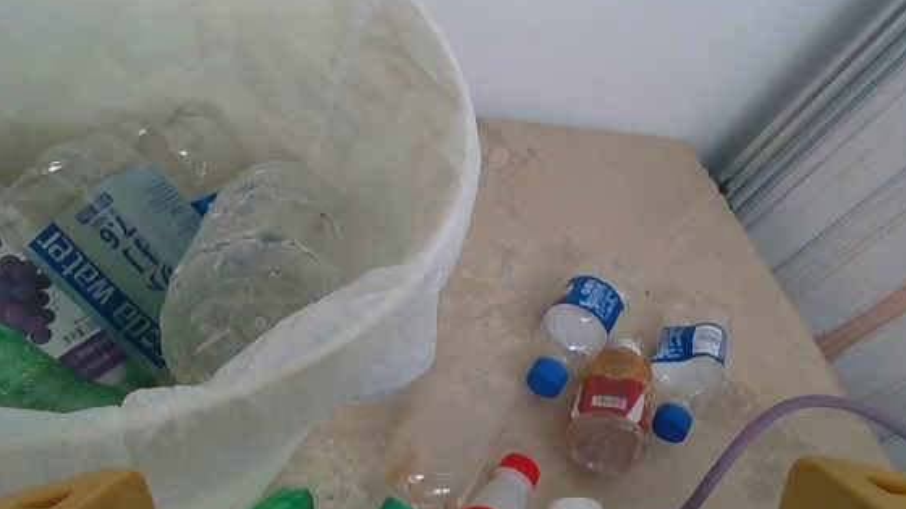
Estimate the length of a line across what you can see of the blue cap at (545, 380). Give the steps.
True size ≈ 3.2 cm
Edge pixels: (538, 395), (555, 360)
Size in pixels = √((555 − 538)² + (395 − 360)²) = 39 px
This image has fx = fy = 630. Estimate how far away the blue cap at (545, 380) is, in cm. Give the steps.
Depth = focal length × true size ÷ size in pixels = 630 × 3.2 ÷ 39 = 51.7 cm
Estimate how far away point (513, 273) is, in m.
0.611
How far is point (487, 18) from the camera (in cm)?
64.1
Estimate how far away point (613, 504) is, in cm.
50.0
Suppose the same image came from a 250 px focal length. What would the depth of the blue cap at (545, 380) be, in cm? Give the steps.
Depth = focal length × true size ÷ size in pixels = 250 × 3.2 ÷ 39 = 20.5 cm
